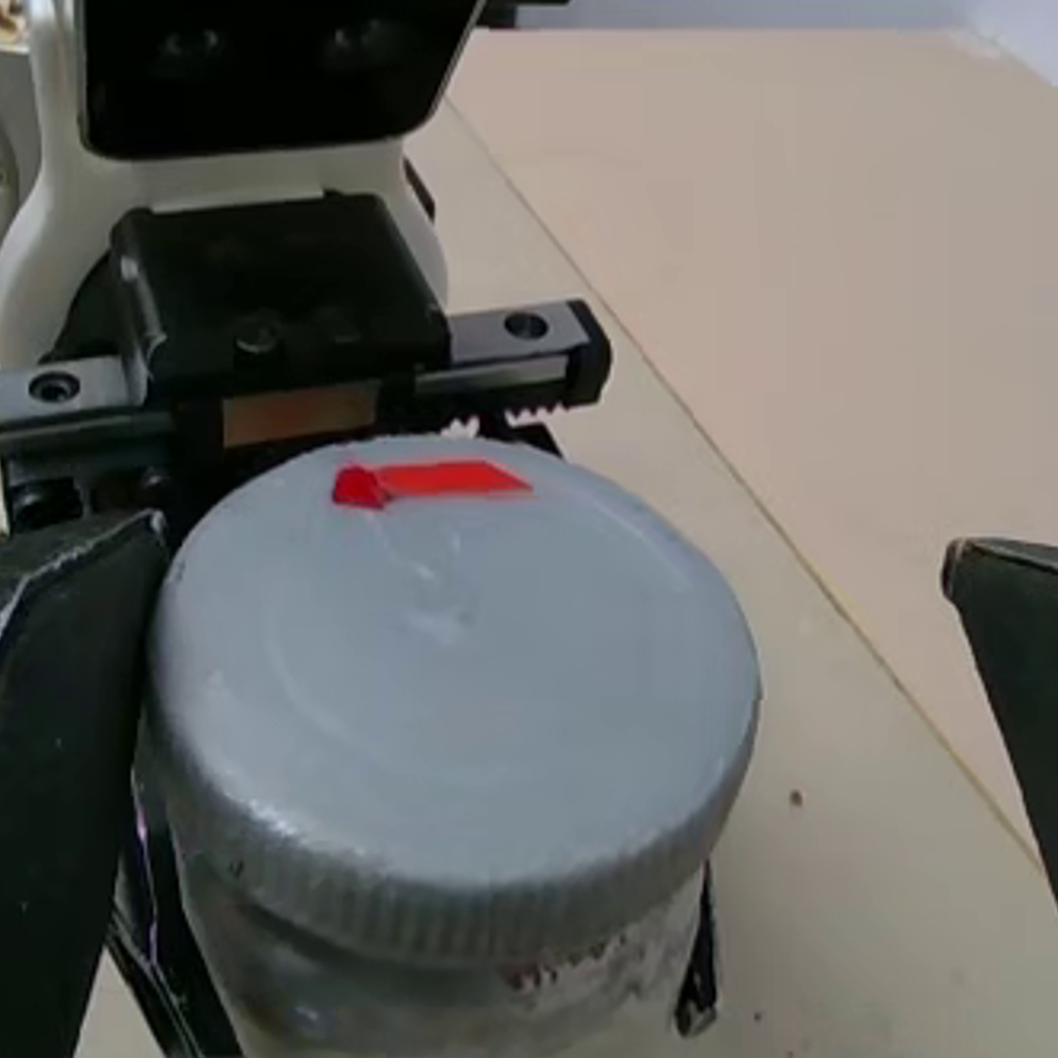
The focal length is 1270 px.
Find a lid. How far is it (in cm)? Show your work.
Position in the image: (458, 707)
Opposite edges: (155, 687), (756, 710)
Span in pixels = sqrt((756 - 155)^2 + (710 - 687)^2) = 601 px
Actual span: about 4.4 cm
Distance from the camera = focal length * actual span / span in pixels = 1270 * 4.4 / 601 = 9.3 cm
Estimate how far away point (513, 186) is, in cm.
52.3
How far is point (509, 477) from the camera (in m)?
0.11
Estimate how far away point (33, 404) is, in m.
0.14
